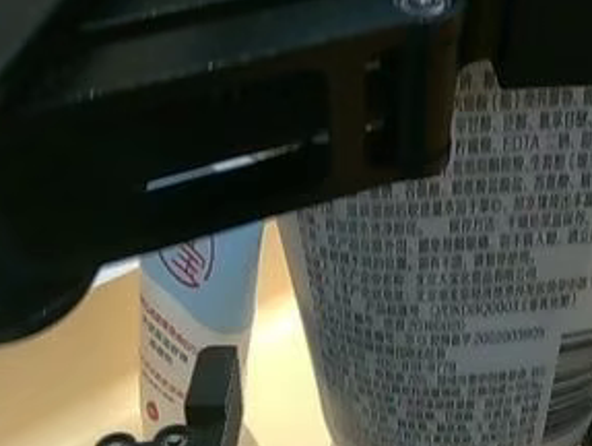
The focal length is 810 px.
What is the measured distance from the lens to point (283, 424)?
1.416 ft

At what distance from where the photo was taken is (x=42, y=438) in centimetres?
40.6

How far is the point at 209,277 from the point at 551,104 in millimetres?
243

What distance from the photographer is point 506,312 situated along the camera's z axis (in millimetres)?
102

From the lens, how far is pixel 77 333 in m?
0.399

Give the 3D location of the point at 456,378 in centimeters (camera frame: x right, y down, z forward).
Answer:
(2.2, 2.2, 11.1)

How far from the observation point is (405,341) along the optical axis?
0.352 ft

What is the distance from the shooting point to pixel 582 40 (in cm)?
7.2

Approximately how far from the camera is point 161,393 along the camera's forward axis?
0.364 metres

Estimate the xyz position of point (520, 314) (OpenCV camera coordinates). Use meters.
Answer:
(0.029, 0.012, 0.103)

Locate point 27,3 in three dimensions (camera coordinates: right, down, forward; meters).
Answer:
(-0.019, -0.016, 0.060)

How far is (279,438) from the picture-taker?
0.425m

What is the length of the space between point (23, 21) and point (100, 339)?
14.44 inches

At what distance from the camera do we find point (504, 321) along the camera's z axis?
104 millimetres
